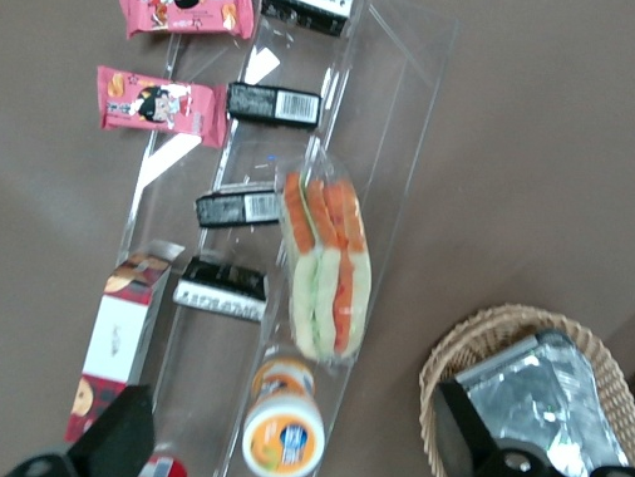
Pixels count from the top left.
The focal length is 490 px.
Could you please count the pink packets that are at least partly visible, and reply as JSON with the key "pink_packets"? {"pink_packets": 2}
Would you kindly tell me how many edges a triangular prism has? Nine edges
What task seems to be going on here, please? Sorting or picking packaged food items
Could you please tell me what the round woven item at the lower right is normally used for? Holding or carrying things
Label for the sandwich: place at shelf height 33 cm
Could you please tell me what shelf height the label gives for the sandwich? The label gives a shelf height of 33 cm.
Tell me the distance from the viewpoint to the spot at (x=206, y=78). 50.3 centimeters
